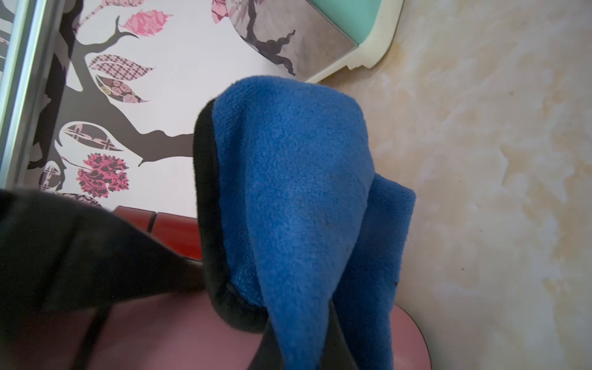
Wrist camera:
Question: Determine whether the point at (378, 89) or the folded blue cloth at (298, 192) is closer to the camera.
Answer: The folded blue cloth at (298, 192) is nearer the lens.

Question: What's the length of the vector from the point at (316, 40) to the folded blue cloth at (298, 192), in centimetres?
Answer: Best guess: 26.2 cm.

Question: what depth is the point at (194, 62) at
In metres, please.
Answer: Close to 0.420 m.

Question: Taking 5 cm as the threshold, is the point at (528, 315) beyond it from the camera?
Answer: Yes.

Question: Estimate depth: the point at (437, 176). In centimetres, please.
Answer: It's roughly 17.6 cm from the lens.

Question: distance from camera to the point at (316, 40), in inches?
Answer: Looks like 10.6 in.

